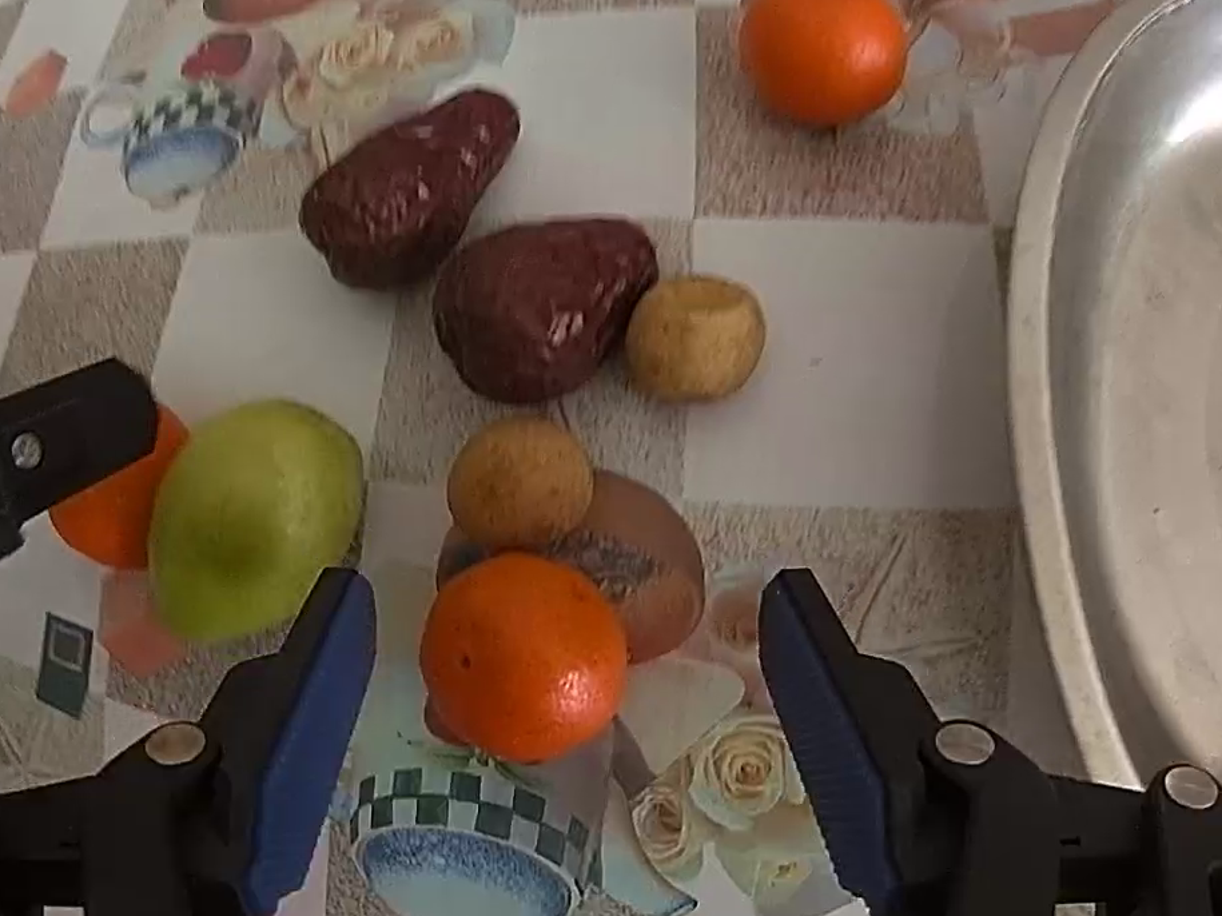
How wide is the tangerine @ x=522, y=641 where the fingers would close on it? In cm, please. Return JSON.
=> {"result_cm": 3.4}
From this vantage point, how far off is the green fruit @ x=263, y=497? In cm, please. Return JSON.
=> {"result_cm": 13.7}
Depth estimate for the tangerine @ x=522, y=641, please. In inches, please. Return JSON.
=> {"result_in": 4.8}
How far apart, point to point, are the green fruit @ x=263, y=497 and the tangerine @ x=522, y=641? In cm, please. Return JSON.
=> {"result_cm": 5.2}
